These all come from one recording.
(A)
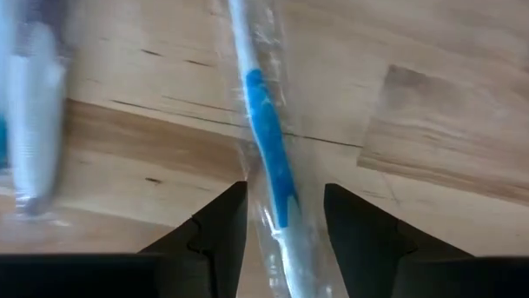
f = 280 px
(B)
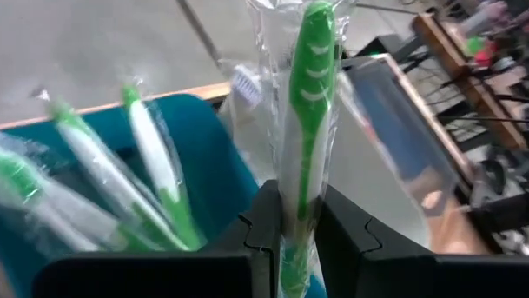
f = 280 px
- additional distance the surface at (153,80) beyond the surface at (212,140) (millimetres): 1145
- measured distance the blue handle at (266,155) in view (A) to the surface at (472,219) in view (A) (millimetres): 104
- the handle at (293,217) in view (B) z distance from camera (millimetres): 92
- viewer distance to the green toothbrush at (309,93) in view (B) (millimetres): 78
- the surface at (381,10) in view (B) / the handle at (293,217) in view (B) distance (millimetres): 5139
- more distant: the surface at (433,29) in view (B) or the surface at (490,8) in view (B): surface at (490,8) in view (B)
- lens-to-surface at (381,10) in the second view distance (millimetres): 4358
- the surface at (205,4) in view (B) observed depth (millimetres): 1858
